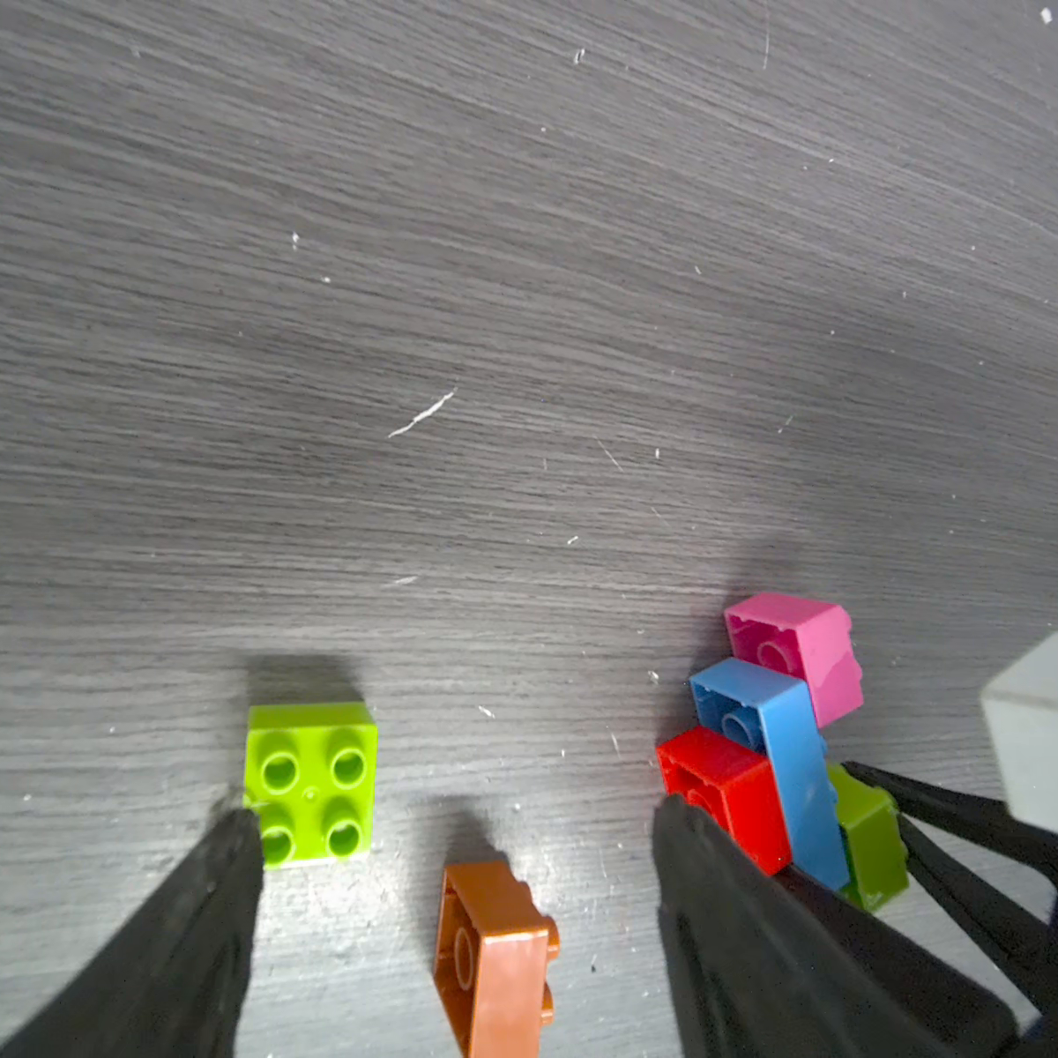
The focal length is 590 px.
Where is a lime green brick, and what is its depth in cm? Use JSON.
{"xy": [309, 769], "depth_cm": 14.0}
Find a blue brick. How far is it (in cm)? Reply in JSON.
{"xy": [750, 703], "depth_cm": 17.6}
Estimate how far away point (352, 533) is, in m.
0.17
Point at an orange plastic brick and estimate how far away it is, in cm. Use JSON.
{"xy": [498, 938], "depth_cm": 14.3}
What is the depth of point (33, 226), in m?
0.14
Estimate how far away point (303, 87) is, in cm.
16.4
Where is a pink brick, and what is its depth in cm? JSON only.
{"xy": [786, 633], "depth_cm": 18.3}
